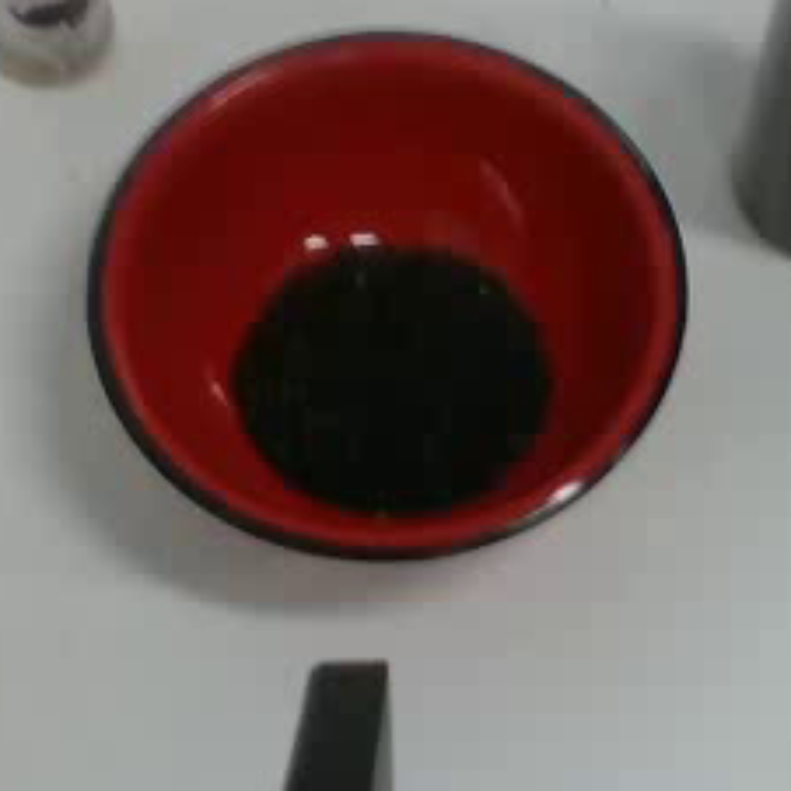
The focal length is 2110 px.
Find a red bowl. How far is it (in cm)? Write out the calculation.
Position in the image: (439, 127)
Edge pixels: (89, 295), (687, 295)
Size in pixels = 687 - 89 = 598 px
True size: about 15.4 cm
Distance = focal length * true size / size in pixels = 2110 * 15.4 / 598 = 54.3 cm
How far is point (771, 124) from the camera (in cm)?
58.0
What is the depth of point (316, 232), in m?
0.605
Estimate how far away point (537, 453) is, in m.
0.580
